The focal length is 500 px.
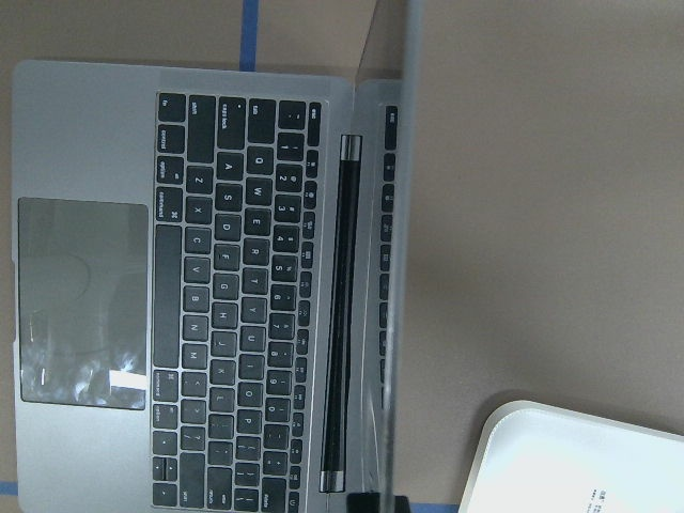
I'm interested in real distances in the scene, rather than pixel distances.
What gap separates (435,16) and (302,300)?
0.661 feet

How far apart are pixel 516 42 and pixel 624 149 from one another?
10.0cm

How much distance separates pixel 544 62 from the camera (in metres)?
0.32

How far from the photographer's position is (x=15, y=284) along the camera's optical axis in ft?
1.06

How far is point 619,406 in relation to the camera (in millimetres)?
346

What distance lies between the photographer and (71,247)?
0.32 meters

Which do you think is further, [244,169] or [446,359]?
[446,359]

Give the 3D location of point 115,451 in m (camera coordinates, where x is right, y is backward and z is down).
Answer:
(-0.154, -0.336, 0.131)

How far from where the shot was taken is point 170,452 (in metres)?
0.34

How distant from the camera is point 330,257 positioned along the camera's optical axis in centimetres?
32.7

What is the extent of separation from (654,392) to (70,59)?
0.45 metres

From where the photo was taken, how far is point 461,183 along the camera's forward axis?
0.33 metres

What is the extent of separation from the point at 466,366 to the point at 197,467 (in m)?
0.20

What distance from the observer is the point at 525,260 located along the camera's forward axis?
33.4 centimetres

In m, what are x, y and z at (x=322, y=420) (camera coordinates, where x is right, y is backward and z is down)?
(-0.013, -0.339, 0.111)

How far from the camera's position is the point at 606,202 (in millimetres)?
330

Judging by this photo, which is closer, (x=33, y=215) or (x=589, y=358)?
(x=33, y=215)

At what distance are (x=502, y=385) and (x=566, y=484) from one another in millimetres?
82

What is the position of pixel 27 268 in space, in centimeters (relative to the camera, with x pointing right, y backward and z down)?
(-20.5, -32.3, 0.7)

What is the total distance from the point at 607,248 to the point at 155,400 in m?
0.32
